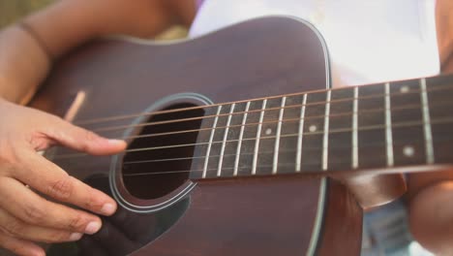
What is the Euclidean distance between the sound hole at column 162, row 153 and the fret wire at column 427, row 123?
about 239 millimetres

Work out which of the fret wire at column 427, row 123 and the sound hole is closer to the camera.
the fret wire

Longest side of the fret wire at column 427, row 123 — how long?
about 49 millimetres

